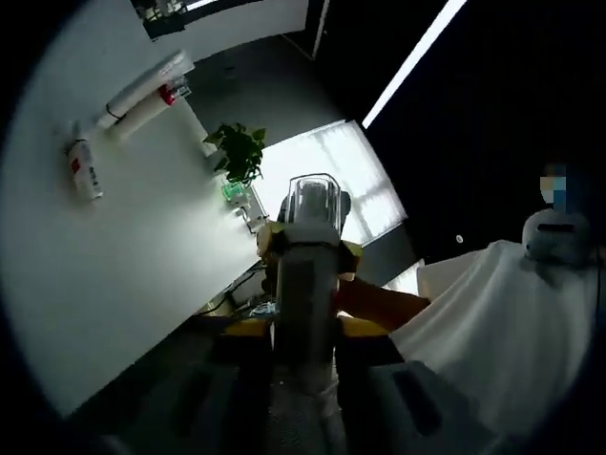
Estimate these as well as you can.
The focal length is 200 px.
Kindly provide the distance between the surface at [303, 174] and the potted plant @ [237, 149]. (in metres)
1.65
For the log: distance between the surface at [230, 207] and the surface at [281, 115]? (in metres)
1.98
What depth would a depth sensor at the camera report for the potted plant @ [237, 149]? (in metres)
0.98
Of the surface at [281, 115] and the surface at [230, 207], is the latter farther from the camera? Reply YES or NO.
NO
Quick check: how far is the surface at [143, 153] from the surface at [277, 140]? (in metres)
2.39
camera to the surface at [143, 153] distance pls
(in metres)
0.31
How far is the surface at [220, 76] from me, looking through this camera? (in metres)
2.29
